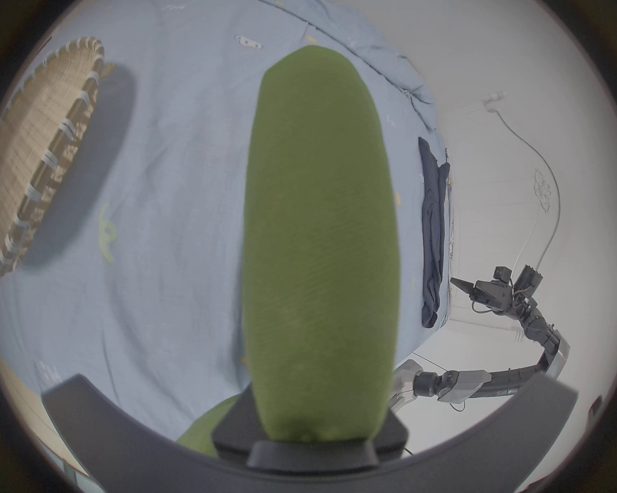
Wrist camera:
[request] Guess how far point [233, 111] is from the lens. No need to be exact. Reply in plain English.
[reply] Looking through the camera, point [233, 111] is about 16 centimetres away.
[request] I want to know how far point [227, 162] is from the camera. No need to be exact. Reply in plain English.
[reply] Point [227, 162] lies at roughly 16 centimetres from the camera.
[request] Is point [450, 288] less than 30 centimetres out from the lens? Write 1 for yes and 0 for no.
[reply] 0
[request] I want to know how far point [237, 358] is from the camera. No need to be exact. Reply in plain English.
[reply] Measured from the camera, point [237, 358] is 17 centimetres away.
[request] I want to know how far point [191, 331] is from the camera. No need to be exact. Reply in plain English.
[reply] The distance from the camera to point [191, 331] is 14 centimetres.
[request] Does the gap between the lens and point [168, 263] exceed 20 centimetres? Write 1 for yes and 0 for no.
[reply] 0
